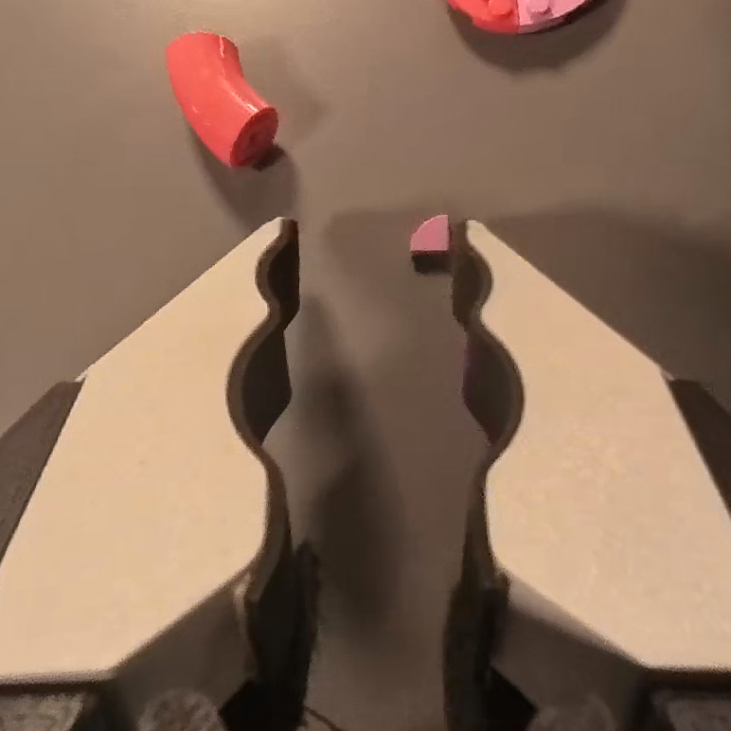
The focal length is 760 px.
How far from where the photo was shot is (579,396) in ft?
0.305

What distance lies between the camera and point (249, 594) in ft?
0.235

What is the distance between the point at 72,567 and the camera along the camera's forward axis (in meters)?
0.074

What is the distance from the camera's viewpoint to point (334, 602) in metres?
0.148

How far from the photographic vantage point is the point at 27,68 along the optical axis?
0.571 feet

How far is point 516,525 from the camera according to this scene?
7.7 centimetres

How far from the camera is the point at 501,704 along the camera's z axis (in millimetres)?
142
